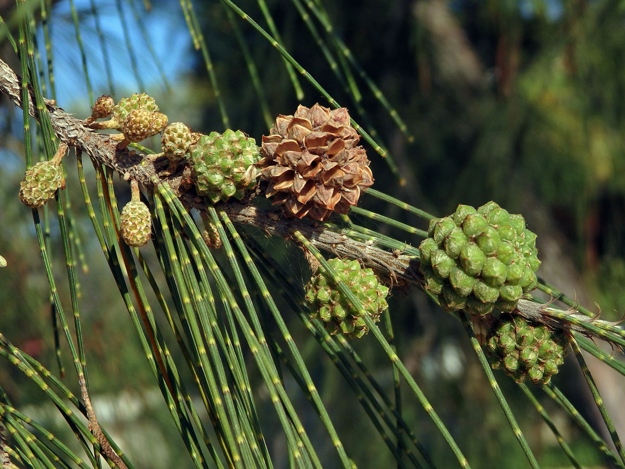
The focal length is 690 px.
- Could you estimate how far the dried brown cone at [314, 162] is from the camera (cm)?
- The depth is 9.0 cm.
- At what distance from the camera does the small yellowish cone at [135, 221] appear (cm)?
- Somewhere near 8.9 cm.
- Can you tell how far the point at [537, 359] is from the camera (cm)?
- Maybe 9.0 cm.
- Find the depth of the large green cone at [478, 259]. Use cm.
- The camera is 8.5 cm from the large green cone at [478, 259].
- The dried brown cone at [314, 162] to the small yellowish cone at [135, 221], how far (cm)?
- Close to 2.4 cm.
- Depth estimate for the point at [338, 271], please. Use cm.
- The camera is 9.0 cm from the point at [338, 271].
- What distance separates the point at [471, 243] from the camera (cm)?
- The point at [471, 243] sits about 8.7 cm away.
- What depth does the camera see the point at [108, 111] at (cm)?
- It's about 9.6 cm away.
